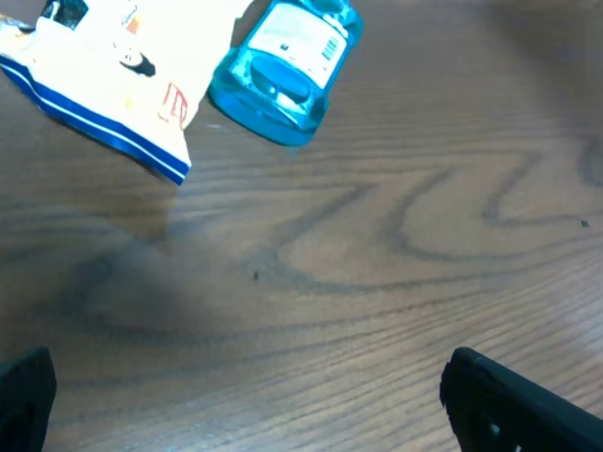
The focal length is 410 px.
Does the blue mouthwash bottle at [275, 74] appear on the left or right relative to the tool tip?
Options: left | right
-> right
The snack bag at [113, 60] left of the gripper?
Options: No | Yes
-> Yes
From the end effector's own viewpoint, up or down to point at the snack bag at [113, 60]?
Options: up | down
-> up
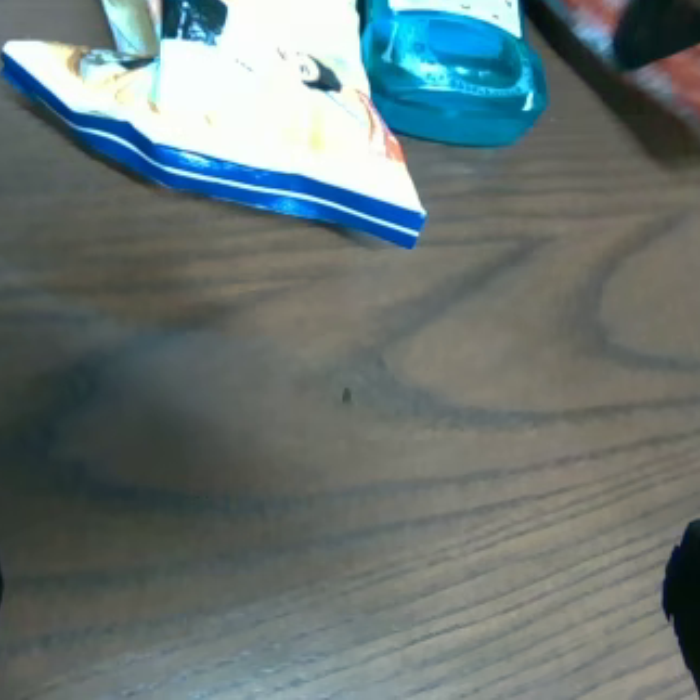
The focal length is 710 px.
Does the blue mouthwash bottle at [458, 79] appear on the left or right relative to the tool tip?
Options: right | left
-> right
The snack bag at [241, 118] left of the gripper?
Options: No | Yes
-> Yes
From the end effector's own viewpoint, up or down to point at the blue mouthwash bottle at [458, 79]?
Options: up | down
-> up
